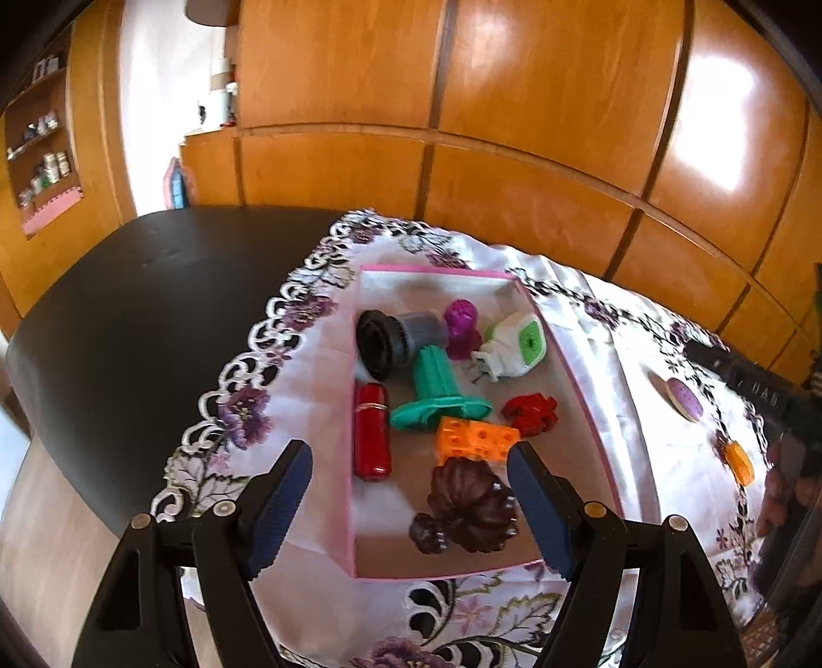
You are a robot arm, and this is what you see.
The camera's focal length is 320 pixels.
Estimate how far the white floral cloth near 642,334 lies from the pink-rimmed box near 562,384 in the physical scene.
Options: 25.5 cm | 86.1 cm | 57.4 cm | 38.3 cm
25.5 cm
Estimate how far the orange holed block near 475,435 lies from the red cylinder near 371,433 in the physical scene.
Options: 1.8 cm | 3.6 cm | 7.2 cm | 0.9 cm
7.2 cm
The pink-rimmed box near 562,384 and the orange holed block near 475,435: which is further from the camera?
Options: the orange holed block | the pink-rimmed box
the pink-rimmed box
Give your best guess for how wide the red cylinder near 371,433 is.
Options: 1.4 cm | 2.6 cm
2.6 cm
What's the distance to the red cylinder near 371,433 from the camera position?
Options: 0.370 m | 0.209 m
0.209 m
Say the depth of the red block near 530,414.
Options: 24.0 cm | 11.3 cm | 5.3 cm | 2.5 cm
24.0 cm
